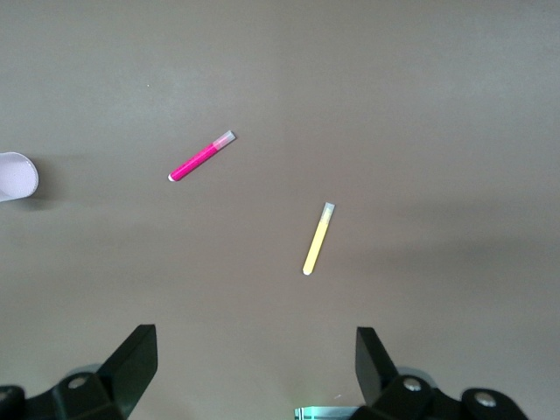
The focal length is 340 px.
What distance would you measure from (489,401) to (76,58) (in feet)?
2.200

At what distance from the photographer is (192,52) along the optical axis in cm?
53.1

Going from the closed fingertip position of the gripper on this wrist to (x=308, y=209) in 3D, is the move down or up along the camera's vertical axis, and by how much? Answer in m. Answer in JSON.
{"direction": "up", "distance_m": 0.063}

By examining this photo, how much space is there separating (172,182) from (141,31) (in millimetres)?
242

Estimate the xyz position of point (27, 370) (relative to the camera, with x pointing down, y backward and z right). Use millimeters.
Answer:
(326, -686, -521)

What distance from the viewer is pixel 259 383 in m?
0.655

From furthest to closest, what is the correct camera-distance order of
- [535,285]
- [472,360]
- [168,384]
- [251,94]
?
[168,384] → [472,360] → [535,285] → [251,94]

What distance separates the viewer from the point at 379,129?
0.537 m

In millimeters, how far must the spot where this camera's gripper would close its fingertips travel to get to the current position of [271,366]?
536

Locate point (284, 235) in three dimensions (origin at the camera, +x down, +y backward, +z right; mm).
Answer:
(42, -586, 4)

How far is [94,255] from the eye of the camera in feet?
2.033

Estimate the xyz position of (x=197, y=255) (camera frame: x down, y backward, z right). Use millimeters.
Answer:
(80, -606, -152)

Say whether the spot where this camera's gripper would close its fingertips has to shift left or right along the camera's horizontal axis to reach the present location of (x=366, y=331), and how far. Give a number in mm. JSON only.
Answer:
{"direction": "right", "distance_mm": 46}

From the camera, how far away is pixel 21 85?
0.561m

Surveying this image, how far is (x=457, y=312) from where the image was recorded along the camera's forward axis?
1.954 ft

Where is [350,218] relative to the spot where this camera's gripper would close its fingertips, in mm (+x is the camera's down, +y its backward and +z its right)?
(-48, -408, 126)

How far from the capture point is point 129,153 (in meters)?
0.574

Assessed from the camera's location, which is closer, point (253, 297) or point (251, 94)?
point (251, 94)

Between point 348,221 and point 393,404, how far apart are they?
487 mm

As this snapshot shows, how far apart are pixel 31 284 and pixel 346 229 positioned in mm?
604

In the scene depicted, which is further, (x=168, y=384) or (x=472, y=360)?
(x=168, y=384)

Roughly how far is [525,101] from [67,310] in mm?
876

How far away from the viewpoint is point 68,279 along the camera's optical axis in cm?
63.4

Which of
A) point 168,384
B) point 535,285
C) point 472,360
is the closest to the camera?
point 535,285

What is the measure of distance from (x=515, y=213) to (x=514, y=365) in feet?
0.941

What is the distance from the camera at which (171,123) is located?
0.558 metres
